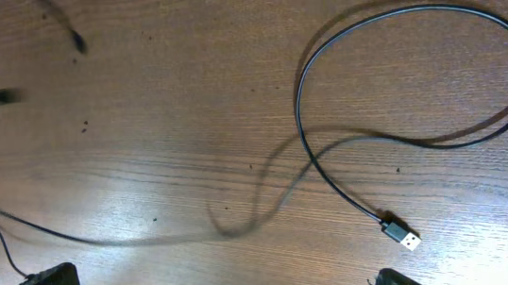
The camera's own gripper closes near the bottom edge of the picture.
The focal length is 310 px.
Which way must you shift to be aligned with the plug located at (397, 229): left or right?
Going by the photo, right.
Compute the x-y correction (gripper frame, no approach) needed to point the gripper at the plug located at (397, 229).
It's 13.8 centimeters right and 8.0 centimeters down.
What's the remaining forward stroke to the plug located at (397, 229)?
It's 13.9 centimeters.
